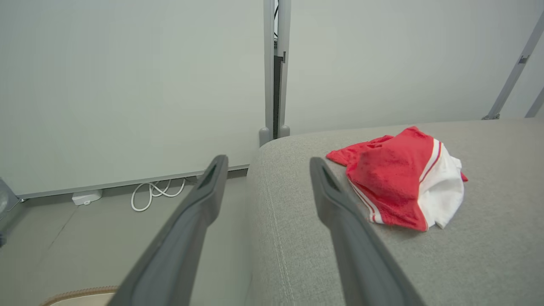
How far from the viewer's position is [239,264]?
59.9 centimetres

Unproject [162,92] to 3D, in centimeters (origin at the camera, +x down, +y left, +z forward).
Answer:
(-18.2, 33.1, 63.3)

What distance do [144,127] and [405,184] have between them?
73.1 centimetres

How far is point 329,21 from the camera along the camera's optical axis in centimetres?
61.5

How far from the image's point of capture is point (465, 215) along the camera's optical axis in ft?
0.914

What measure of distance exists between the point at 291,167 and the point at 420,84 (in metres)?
0.746

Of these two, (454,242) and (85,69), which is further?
(85,69)

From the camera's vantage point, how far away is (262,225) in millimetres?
339

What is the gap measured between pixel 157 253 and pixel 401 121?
3.417 feet

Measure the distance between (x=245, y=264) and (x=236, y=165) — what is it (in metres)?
0.375

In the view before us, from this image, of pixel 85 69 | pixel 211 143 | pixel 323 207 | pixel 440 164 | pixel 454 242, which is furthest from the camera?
pixel 211 143

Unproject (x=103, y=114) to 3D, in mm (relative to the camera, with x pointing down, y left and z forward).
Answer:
(-114, 516, 628)

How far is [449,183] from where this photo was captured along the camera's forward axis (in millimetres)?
281

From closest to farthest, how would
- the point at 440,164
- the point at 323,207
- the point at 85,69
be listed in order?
the point at 323,207 → the point at 440,164 → the point at 85,69

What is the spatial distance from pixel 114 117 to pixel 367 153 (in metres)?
0.728

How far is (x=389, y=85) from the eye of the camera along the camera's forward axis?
778 mm

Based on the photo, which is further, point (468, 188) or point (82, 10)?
point (82, 10)

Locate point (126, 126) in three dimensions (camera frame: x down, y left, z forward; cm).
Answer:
(-8.1, 46.6, 66.5)

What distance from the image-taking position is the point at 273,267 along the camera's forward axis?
0.273 metres

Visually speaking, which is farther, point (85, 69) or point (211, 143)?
point (211, 143)

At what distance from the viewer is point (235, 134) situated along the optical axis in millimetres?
769

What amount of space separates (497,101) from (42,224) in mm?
1980

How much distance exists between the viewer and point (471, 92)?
87.0 cm
